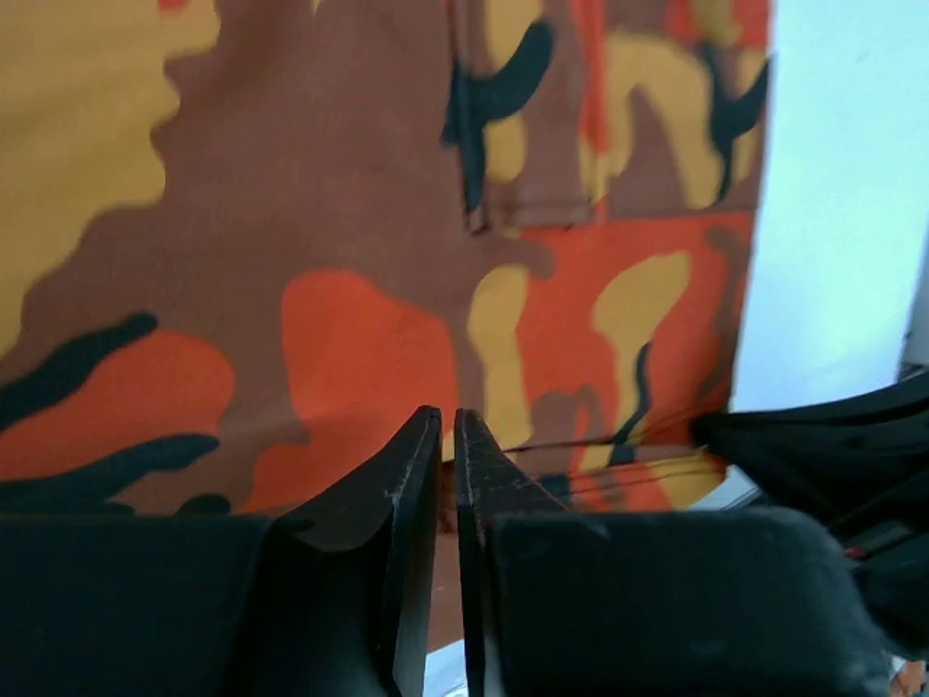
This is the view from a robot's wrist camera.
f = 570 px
> Is the cloth @ 301,221 to the gripper's left or to its right?
A: left
B: right
A
> Robot self-check: advance 100 mm in gripper direction; still short of the cloth @ 301,221?
A: Yes
B: No
B
